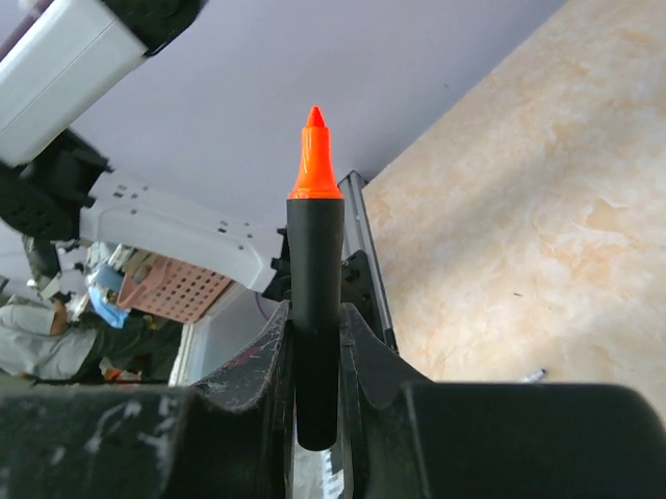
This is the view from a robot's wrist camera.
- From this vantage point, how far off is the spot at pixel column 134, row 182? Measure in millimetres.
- 409 millimetres
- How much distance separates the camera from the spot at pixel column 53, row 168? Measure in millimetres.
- 363 millimetres
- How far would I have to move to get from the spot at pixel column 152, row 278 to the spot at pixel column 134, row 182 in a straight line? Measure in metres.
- 0.502 metres
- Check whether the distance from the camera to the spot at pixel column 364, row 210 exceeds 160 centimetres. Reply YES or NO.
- NO
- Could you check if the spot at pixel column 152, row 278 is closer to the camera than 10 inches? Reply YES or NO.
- NO
